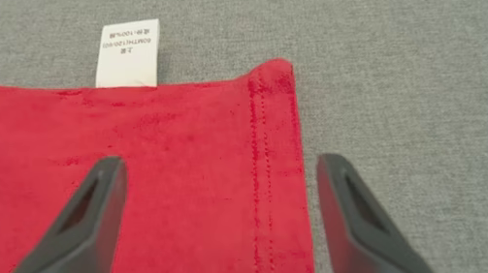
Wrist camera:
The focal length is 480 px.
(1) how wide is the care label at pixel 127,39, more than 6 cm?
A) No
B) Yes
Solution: A
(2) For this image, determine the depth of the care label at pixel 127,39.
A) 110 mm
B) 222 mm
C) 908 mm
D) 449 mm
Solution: B
